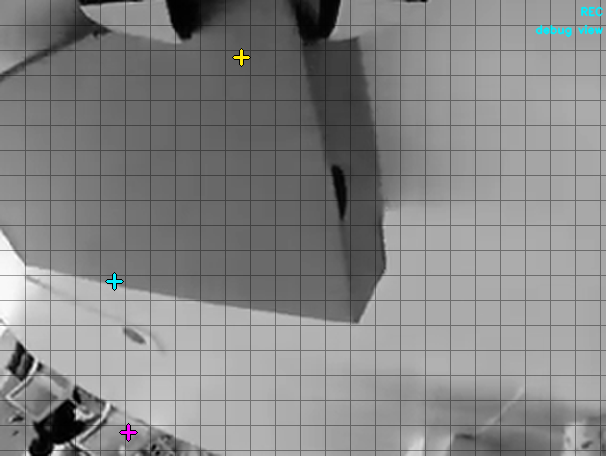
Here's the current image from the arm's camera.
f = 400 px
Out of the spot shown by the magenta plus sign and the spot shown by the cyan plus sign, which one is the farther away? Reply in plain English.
I'd go with the spot shown by the magenta plus sign.
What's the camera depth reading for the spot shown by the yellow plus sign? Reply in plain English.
That's 11.6 centimetres.
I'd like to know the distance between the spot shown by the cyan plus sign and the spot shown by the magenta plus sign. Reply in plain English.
~253.9 centimetres
